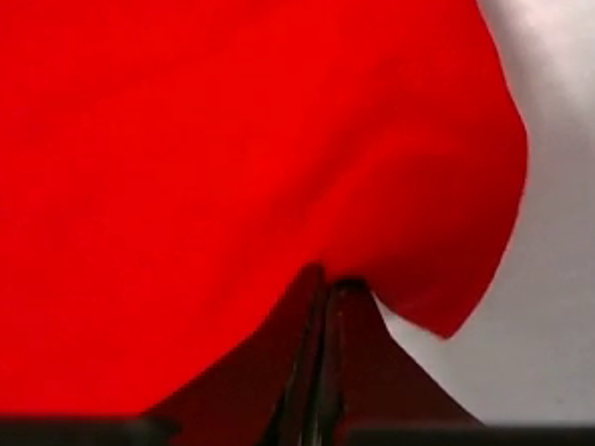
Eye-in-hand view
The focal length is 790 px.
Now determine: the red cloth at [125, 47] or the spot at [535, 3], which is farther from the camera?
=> the red cloth at [125, 47]
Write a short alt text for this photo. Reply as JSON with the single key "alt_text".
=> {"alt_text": "Close-up of a gripper's dark jaws at the edge of a bright red cloth on a pale surface"}
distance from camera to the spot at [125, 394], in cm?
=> about 20 cm
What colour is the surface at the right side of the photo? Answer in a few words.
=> Pale grey or off-white
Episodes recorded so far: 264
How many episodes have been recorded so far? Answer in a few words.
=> 264 episodes
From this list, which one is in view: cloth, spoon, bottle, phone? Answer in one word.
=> Cloth
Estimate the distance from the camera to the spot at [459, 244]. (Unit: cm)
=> about 15 cm
